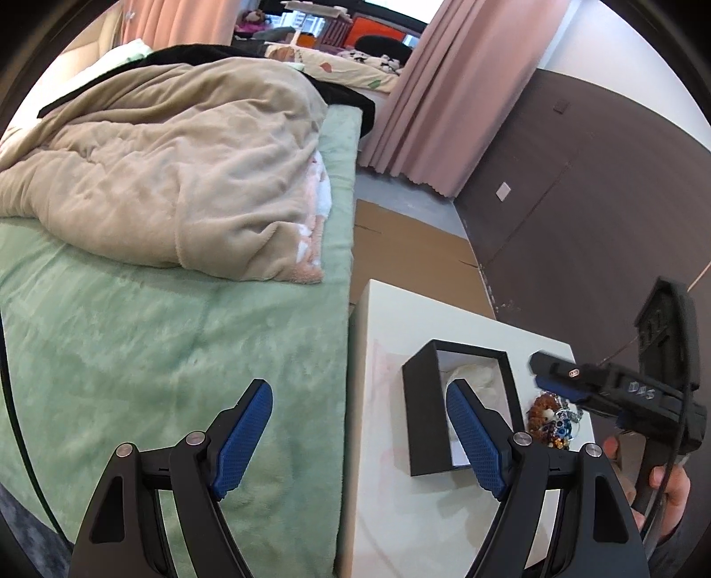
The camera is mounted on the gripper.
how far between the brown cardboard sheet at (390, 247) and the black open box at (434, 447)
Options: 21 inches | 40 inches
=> 40 inches
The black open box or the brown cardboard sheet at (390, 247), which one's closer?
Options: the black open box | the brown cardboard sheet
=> the black open box
